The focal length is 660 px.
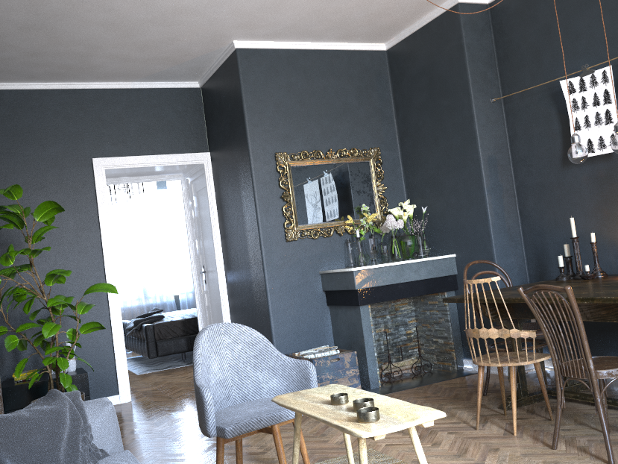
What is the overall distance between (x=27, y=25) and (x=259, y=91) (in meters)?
1.89

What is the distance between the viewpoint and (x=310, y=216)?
574 cm

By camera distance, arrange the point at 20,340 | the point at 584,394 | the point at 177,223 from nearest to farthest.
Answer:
the point at 584,394
the point at 20,340
the point at 177,223

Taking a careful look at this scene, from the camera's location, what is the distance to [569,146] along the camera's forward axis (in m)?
4.79

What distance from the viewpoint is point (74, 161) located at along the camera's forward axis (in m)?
6.08

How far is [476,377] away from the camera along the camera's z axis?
5187mm

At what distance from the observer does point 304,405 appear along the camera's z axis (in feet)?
7.89

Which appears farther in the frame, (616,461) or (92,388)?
(92,388)

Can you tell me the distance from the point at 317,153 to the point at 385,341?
5.83 ft

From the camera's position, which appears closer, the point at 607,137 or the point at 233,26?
the point at 607,137

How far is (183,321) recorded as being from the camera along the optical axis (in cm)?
821

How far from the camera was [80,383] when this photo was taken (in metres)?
5.43

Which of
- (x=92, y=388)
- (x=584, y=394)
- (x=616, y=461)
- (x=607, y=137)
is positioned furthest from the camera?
(x=92, y=388)

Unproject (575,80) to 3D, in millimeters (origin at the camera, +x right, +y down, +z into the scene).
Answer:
(1826, -1033, 4561)

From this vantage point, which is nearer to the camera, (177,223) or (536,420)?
(536,420)

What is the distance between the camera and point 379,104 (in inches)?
243

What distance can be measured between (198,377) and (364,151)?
3446 mm

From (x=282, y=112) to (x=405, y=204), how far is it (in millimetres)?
1407

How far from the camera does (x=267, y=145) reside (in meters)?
5.66

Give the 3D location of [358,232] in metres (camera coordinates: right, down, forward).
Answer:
(0.43, 0.00, 5.74)

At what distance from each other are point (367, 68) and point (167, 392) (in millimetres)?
3594

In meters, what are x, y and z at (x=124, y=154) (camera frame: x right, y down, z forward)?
(-1.76, -0.74, 6.27)

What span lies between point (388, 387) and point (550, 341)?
86.3 inches
